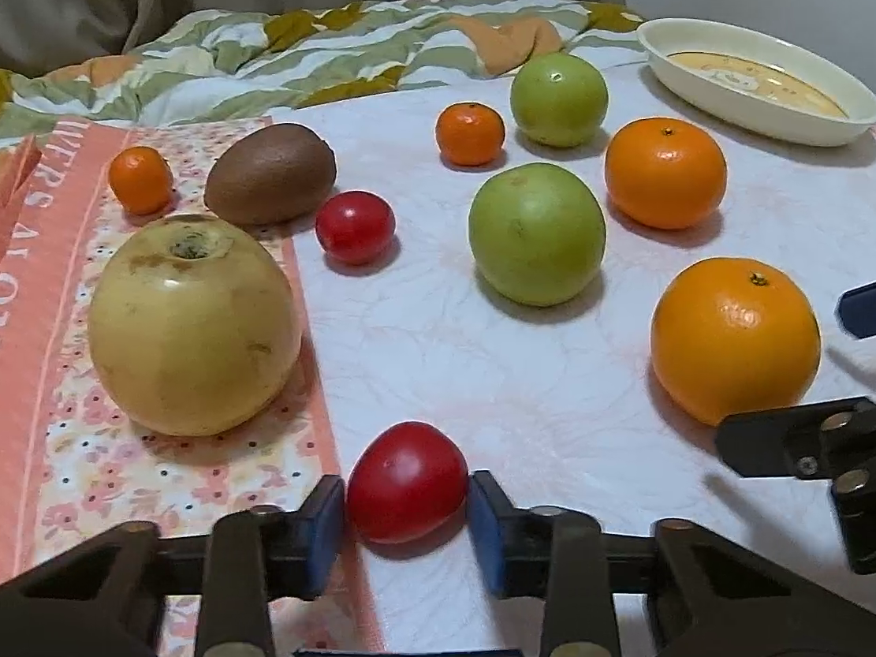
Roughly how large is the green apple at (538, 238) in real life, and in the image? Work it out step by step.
True span ≈ 5.1 cm
Edge pixels: (515, 168), (560, 302)
Span in pixels = sqrt((560 - 515)^2 + (302 - 168)^2) = 141 px
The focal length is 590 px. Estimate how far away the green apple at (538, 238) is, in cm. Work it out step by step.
Distance = focal length * true span / span in pixels = 590 * 5.1 / 141 = 21.3 cm
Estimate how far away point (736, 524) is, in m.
0.154
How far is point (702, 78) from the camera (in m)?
0.305
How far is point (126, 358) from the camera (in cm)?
15.7
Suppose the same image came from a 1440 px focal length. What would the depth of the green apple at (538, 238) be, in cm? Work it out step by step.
Distance = focal length * true span / span in pixels = 1440 * 5.1 / 141 = 52.1 cm
